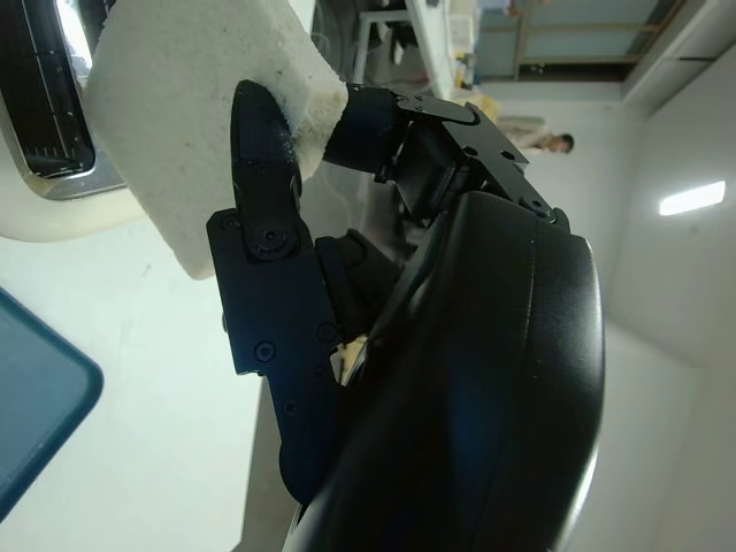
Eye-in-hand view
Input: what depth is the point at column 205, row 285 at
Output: 489 millimetres
